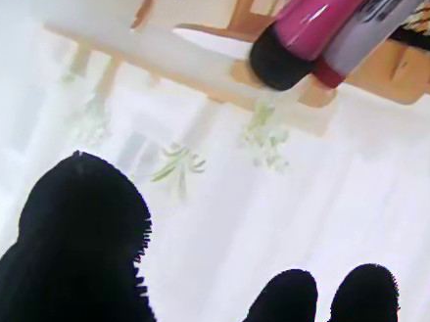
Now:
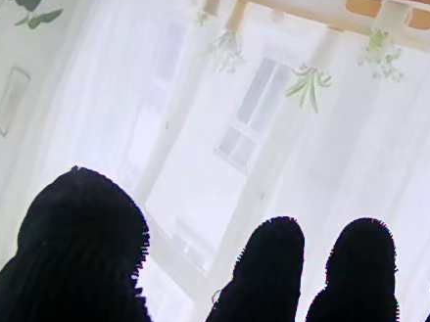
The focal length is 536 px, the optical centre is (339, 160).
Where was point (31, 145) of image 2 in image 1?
out of view
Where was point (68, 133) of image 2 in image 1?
out of view
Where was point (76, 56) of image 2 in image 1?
out of view
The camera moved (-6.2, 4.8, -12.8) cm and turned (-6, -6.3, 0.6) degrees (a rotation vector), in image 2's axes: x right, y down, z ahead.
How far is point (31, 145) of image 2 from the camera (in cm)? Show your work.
Same point in image 1: out of view, so can't triangulate
Estimated depth ~ 103.5 cm
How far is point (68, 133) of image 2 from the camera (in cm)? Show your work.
Same point in image 1: out of view, so can't triangulate
Estimated depth ~ 98.2 cm
